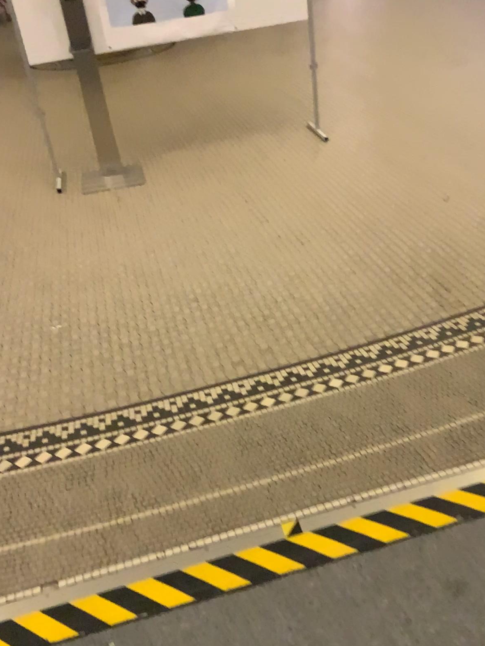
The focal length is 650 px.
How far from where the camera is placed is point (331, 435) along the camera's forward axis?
2.04 m

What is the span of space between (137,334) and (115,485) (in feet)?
2.77

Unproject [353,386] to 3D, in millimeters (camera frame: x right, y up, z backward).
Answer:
(381, -219, -2236)

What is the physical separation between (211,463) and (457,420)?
779 mm

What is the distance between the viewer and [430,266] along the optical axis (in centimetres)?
288

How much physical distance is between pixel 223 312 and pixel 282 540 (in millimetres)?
1217

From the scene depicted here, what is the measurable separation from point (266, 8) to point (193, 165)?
1.10 m

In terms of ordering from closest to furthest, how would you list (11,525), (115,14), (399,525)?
(399,525) → (11,525) → (115,14)

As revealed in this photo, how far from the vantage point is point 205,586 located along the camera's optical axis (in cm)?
162

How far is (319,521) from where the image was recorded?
69.2 inches

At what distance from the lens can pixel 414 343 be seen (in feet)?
7.88

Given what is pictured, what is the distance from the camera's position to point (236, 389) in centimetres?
230

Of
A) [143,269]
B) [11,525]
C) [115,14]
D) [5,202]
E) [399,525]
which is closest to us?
[399,525]

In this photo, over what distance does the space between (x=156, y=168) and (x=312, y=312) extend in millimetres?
2345

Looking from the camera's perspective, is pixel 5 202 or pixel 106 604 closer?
pixel 106 604

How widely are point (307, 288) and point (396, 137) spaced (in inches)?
83.3

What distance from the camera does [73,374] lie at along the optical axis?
2503 mm

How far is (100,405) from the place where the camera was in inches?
91.4

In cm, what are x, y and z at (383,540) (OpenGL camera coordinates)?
(37, -56, -168)

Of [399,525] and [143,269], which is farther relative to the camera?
[143,269]

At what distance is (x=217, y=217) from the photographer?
12.0 ft

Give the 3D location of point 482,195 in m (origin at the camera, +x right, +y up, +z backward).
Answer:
(1.28, 0.68, -3.47)
